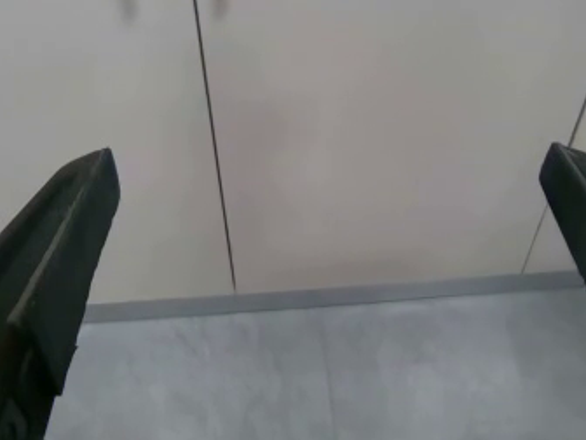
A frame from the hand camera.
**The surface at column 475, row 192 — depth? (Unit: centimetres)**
around 71.7 centimetres

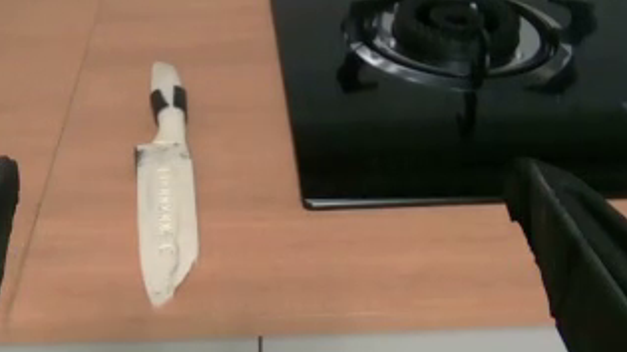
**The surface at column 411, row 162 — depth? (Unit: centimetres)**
around 52.9 centimetres

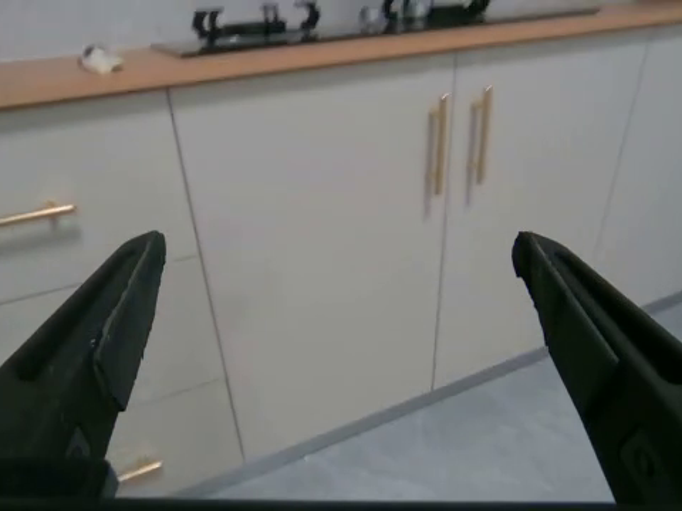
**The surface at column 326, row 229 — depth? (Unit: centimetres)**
around 74.7 centimetres

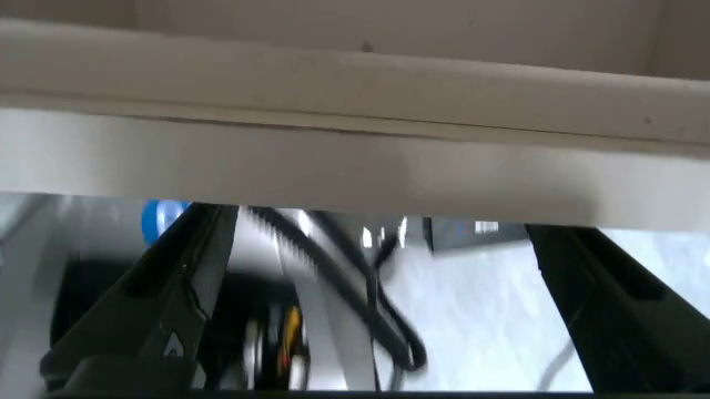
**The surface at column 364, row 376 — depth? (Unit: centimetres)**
around 46.6 centimetres

